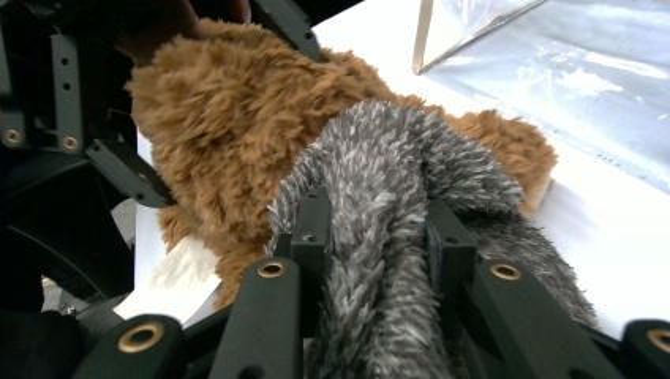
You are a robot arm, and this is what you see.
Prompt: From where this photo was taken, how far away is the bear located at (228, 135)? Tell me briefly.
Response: The bear located at (228, 135) lies at roughly 15 centimetres from the camera.

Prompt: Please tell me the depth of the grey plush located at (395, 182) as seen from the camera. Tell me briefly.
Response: In this image, the depth of the grey plush located at (395, 182) is roughly 9 centimetres.

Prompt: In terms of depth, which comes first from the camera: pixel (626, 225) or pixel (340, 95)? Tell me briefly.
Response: Weighing pixel (626, 225) against pixel (340, 95) for camera distance, the nearer is pixel (340, 95).

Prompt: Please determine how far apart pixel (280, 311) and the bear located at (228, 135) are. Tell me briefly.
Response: Straight-line distance, pixel (280, 311) to the bear located at (228, 135): 11 centimetres.

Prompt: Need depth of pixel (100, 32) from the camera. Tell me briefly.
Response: The camera sees pixel (100, 32) at a depth of 15 centimetres.

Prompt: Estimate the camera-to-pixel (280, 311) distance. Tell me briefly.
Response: From the viewpoint of this photo, pixel (280, 311) is 6 centimetres away.

